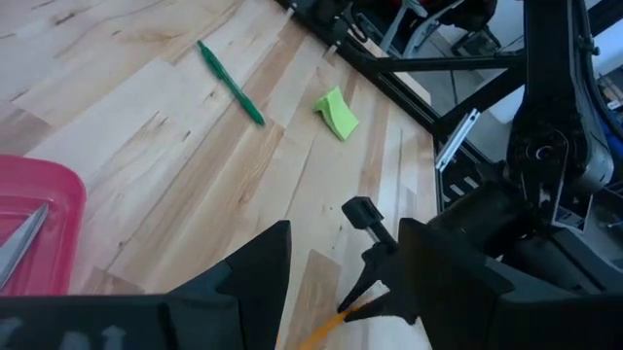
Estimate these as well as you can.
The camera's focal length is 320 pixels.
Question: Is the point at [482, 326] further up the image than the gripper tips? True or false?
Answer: False

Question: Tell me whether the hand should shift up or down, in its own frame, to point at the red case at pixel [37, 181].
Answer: Down

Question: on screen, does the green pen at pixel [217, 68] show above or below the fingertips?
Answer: Above

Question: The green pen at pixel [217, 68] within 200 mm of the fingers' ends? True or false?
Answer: False

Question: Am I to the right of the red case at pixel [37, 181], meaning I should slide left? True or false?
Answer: True

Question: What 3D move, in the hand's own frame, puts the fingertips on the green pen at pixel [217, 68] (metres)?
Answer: 0.139 m left, then 0.050 m up, then 0.342 m forward

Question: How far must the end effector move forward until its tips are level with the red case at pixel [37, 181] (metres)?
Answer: Approximately 0.112 m

